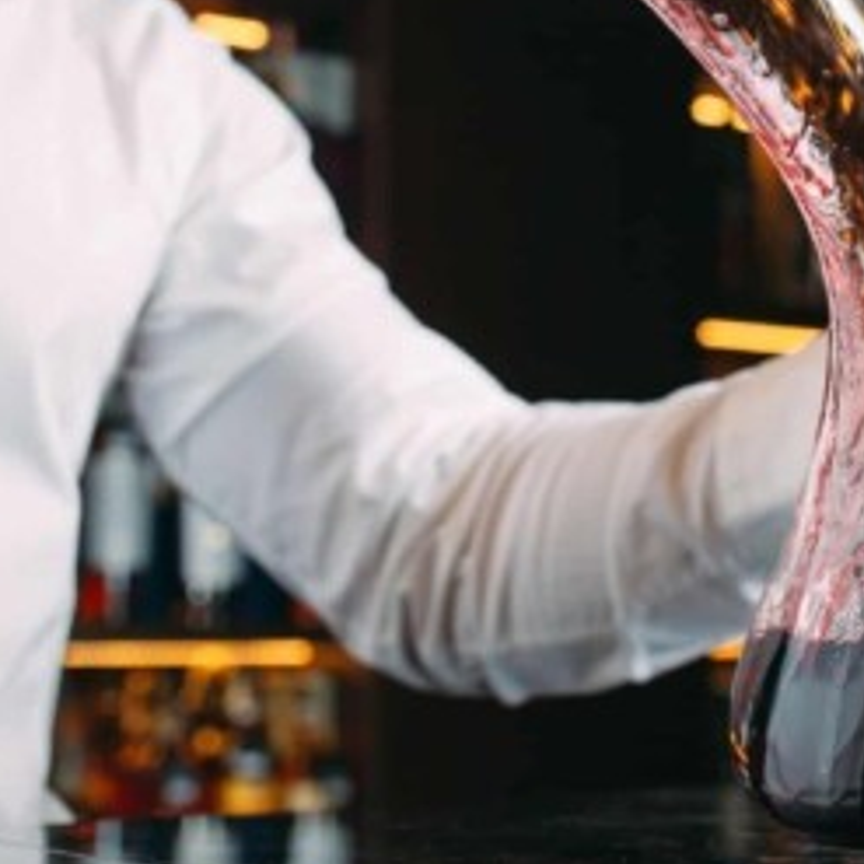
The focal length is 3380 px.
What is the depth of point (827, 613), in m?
0.751
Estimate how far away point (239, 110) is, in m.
1.357
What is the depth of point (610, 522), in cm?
110.6
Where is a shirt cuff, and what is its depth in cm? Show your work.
Position in the image: (764, 456)
Opposite edges: (743, 582), (788, 355)
Apparent span = √((788 - 743)² + (582 - 355)²) = 231 px
True span ≈ 7.0 cm
Depth = focal length · true span / apparent span = 3380 · 7.0 / 231 = 102.4 cm
